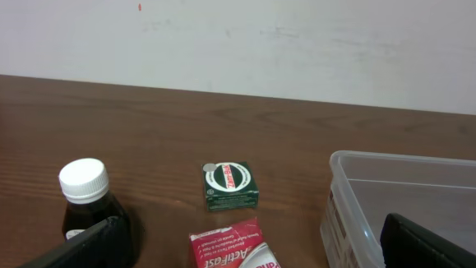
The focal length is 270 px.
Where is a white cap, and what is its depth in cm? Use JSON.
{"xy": [83, 176], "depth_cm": 19.4}
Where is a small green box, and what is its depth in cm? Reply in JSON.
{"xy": [231, 187], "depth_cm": 32.2}
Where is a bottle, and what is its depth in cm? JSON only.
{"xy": [94, 205], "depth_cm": 20.1}
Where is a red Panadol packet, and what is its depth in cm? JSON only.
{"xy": [233, 256], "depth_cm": 23.5}
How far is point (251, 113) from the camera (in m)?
0.55
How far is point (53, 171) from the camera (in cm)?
35.2
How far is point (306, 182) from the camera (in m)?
0.39
